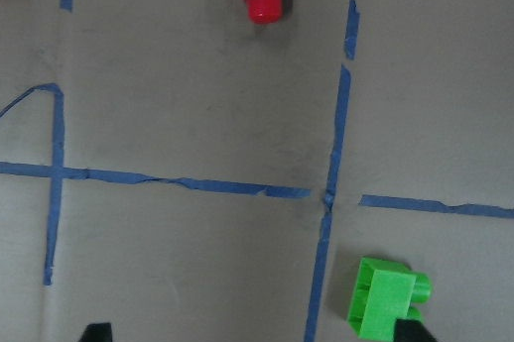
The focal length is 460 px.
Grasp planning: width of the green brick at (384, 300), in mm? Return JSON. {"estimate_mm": 56}
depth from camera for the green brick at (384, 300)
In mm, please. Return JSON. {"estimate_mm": 388}
